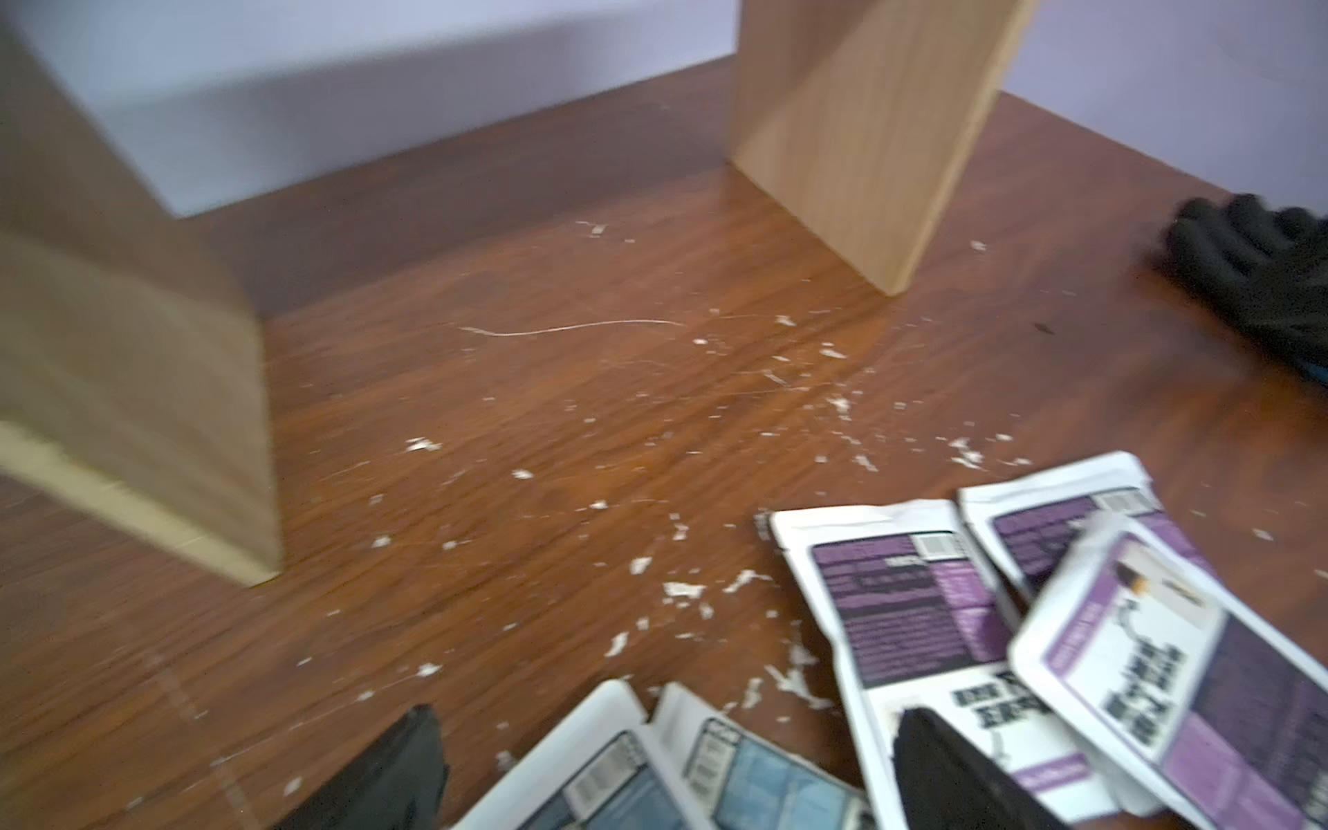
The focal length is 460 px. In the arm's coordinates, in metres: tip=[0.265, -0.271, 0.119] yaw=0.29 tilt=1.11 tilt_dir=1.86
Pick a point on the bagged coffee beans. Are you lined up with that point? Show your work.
Bagged coffee beans: pixel (913, 611)
Where the gripper would land, going straight down: (663, 764)
Offset right in the image ≈ 0.107 m
Offset up in the image ≈ 0.052 m
Image right, in the arm's axes = (cos(yaw), sin(yaw)) = (cos(0.29), sin(0.29)) = (0.958, 0.286)
Image up, in the arm's axes = (-sin(yaw), cos(yaw)) = (-0.286, 0.958)
Move = offset right * image right + offset up * image up = 0.107 * (0.958, 0.286) + 0.052 * (-0.286, 0.958) = (0.088, 0.080) m
Target = tip + move = (0.265, -0.271) + (0.088, 0.080) = (0.353, -0.191) m
Length of the move = sqrt(0.088^2 + 0.080^2) = 0.119 m
Lined up (within 0.02 m)? 0.119 >= 0.02, so no
